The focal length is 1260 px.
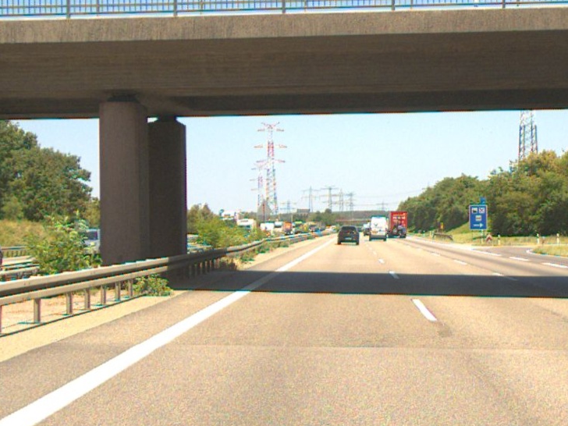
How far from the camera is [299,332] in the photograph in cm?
1855

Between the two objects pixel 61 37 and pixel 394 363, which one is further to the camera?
pixel 61 37

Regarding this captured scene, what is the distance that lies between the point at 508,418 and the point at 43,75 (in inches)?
916

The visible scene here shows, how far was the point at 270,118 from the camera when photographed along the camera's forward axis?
132 feet

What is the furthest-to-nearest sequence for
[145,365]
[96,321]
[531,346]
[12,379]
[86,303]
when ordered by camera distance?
[86,303] > [96,321] > [531,346] > [145,365] > [12,379]

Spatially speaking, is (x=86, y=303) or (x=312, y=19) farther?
(x=312, y=19)

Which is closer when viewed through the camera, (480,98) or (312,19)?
(312,19)

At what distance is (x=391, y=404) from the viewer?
36.3ft

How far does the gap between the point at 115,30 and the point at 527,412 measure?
20456 mm

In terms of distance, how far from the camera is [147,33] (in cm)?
2918

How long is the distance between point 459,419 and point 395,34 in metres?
18.9

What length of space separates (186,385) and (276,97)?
20.8 meters

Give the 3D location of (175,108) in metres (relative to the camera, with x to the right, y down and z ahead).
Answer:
(-3.09, -2.86, 36.92)

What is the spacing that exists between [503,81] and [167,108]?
11.1 meters

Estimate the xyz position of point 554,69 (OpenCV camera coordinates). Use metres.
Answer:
(6.41, -3.27, 29.52)

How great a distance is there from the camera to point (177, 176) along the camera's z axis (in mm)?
39011

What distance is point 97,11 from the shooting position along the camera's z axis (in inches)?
1293

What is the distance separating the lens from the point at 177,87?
1225 inches

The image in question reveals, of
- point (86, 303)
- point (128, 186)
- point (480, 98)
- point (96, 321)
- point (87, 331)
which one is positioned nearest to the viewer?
point (87, 331)

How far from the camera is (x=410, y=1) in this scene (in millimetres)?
28350

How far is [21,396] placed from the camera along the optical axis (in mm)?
11569

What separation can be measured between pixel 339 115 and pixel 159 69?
961 centimetres

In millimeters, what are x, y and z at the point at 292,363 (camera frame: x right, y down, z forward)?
(103, 1646, 14535)
